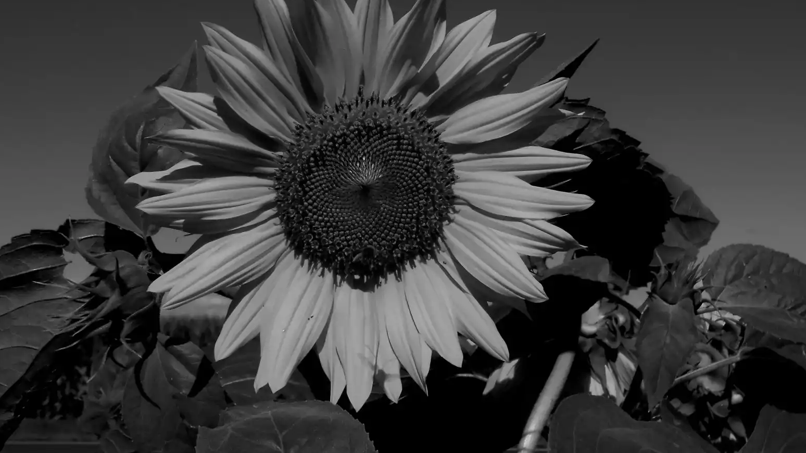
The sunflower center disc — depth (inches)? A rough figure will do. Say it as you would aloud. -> Twenty inches
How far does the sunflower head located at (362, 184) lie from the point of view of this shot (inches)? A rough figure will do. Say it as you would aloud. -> Twenty inches
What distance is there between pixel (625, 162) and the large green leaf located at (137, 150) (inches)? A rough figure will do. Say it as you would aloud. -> Nine inches
